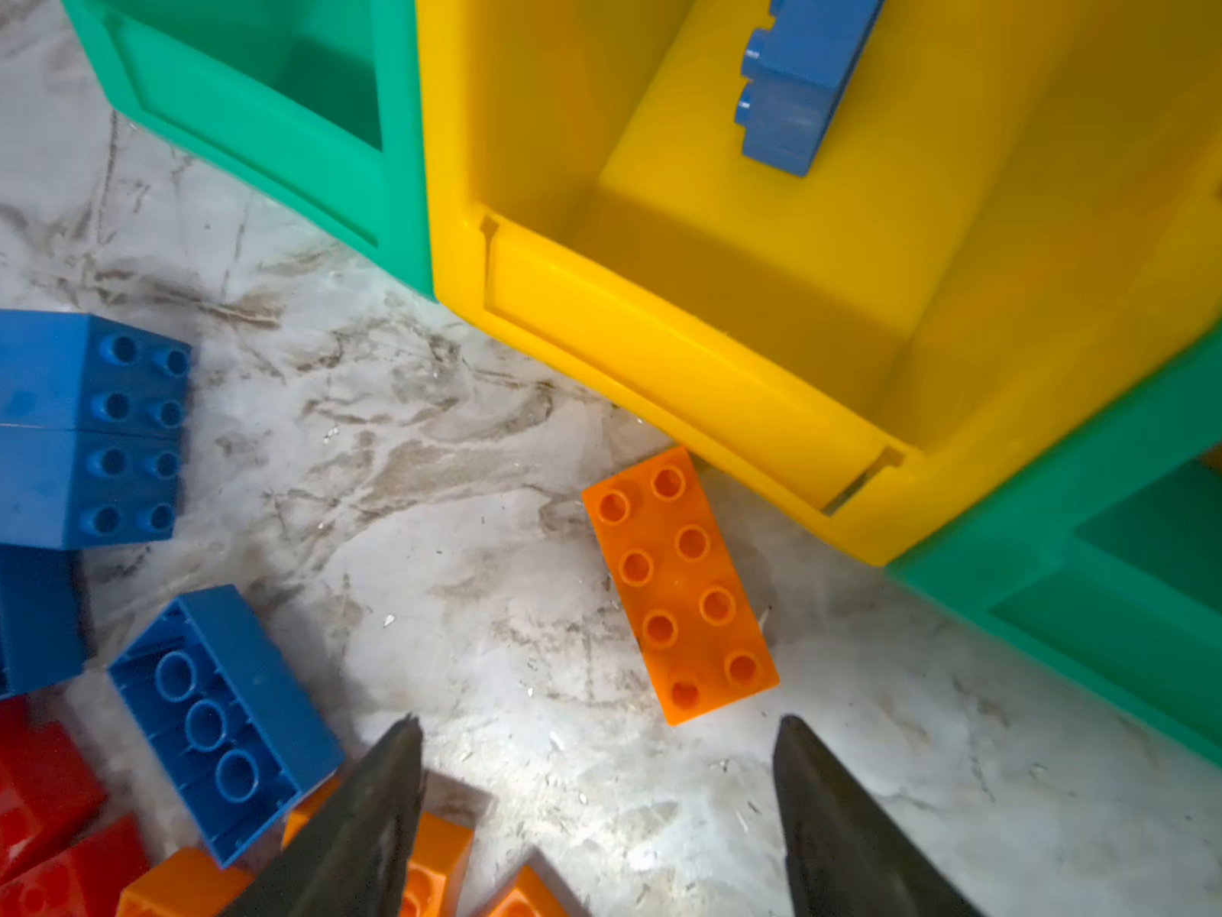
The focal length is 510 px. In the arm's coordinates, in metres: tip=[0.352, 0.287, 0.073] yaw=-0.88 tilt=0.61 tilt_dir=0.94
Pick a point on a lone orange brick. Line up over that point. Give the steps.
Lone orange brick: pixel (679, 584)
Where the gripper would land: (632, 668)
Offset right in the picture ≈ 0.013 m
Offset up in the picture ≈ 0.023 m
Picture right, in the arm's axes = (cos(yaw), sin(yaw)) = (cos(-0.88), sin(-0.88)) = (0.637, -0.771)
Picture up, in the arm's axes = (-sin(yaw), cos(yaw)) = (0.771, 0.637)
Move = offset right × picture right + offset up × picture up = 0.013 × (0.637, -0.771) + 0.023 × (0.771, 0.637) = (0.026, 0.005) m
Target = tip + move = (0.352, 0.287) + (0.026, 0.005) = (0.378, 0.292) m
Length of the move = √(0.026² + 0.005²) = 0.026 m
Already lined up (within 0.02 m)? 0.026 ≥ 0.02, so no
